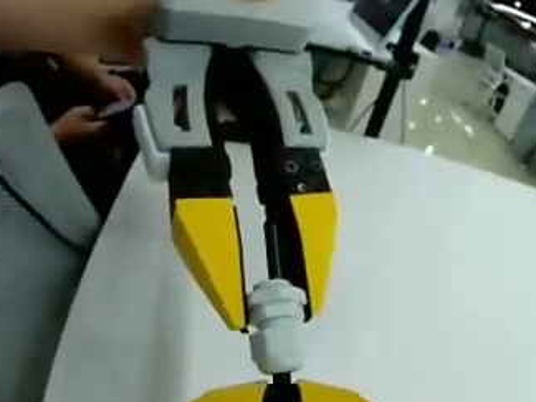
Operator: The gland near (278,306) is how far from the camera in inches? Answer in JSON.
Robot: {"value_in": 4.5}
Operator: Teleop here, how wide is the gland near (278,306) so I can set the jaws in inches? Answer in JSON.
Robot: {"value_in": 0.7}
